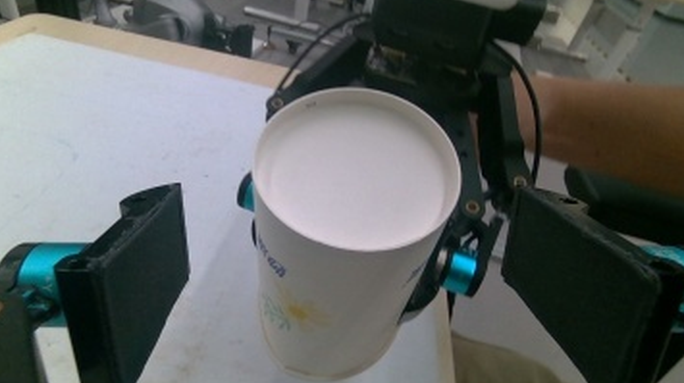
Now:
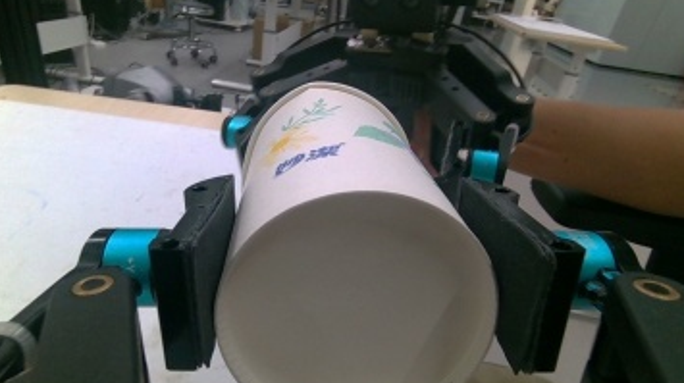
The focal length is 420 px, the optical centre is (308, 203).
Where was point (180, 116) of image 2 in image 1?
[210, 62]
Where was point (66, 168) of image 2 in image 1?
[96, 117]
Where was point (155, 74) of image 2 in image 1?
out of view
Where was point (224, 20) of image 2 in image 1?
out of view
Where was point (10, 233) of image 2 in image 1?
[43, 186]
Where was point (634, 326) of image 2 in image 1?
on the gripper
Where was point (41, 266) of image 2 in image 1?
[72, 224]
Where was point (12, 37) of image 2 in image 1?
out of view
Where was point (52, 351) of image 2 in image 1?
on the gripper
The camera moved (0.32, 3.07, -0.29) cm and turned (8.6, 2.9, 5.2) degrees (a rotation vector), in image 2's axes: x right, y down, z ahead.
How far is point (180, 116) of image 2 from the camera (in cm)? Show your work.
In image 1: (210, 62)
Lens distortion: small
Corrected for the turn = (210, 62) rotated by (-8.6, -2.9, -5.2) degrees = (182, 138)
Parallax in y = 138 - 116 = 22 px
Pixels from centre = 138 - 203 = -65 px
Depth = (focal length * move down - pixels from centre * move ahead) / parallax = (420 * 3.07 - (-65) * (-0.29)) / 22 = (1289.4 - 18.85) / 22 = 1270.55 / 22 = 57.8 cm
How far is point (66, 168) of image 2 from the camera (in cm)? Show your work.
In image 1: (96, 117)
Lens distortion: small
Corrected for the turn = (96, 117) rotated by (-8.6, -2.9, -5.2) degrees = (68, 200)
Parallax in y = 200 - 168 = 32 px
Pixels from centre = 200 - 203 = -3 px
Depth = (focal length * move down - pixels from centre * move ahead) / parallax = (420 * 3.07 - (-3) * (-0.29)) / 32 = (1289.4 - 0.87) / 32 = 1288.53 / 32 = 40.3 cm
